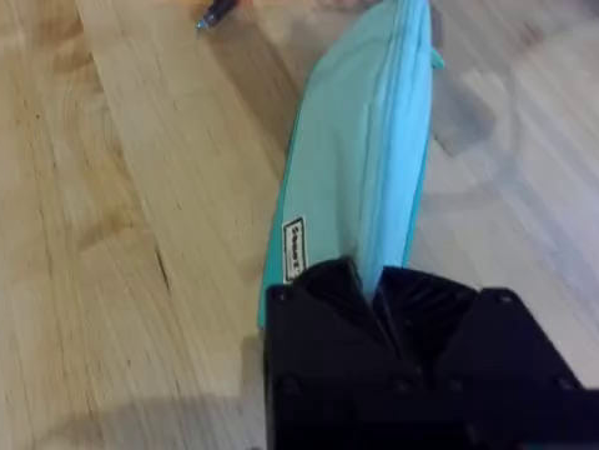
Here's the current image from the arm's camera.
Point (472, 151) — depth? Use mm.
333 mm
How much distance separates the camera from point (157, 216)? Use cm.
29.5 cm
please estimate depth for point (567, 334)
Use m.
0.283 m
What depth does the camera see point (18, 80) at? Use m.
0.334 m
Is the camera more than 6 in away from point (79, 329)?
Yes
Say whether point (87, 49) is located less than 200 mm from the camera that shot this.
No
